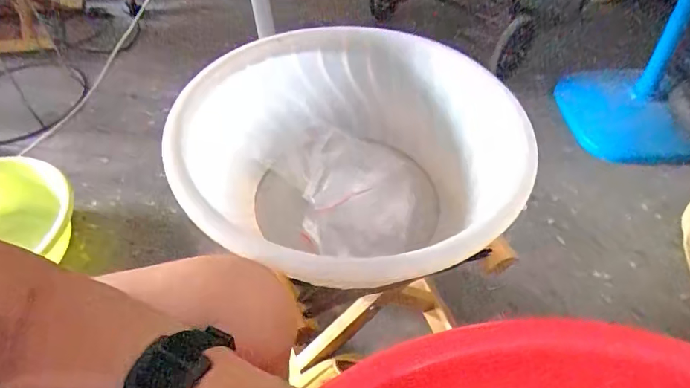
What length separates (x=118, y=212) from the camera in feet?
3.27

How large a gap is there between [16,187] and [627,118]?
1.28 m

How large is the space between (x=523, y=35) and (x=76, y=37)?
37.76 inches

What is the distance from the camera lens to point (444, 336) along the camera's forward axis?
29.6 cm

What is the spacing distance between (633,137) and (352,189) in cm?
81.5

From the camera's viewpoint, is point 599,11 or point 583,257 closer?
point 583,257

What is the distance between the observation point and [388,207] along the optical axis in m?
0.54

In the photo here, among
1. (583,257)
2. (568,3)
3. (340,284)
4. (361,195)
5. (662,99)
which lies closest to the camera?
(340,284)

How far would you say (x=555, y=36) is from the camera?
45.06 inches

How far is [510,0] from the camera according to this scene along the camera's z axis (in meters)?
1.11

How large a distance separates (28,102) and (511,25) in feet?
3.65

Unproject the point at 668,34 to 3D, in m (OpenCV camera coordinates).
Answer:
(0.642, -0.316, 0.934)

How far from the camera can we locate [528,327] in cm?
29.3

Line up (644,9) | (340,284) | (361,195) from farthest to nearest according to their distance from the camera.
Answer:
(644,9)
(361,195)
(340,284)

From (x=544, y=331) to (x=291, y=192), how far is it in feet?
1.04

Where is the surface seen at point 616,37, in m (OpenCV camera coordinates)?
(0.752, -0.433, 1.303)

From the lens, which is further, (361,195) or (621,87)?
(621,87)

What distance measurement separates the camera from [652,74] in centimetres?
98.9

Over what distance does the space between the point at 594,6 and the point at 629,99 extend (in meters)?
0.36

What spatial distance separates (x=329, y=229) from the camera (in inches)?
20.44

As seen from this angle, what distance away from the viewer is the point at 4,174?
0.91 metres

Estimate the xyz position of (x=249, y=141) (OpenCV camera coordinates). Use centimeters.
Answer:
(-13.3, -7.3, 65.8)

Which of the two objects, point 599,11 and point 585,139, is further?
point 599,11
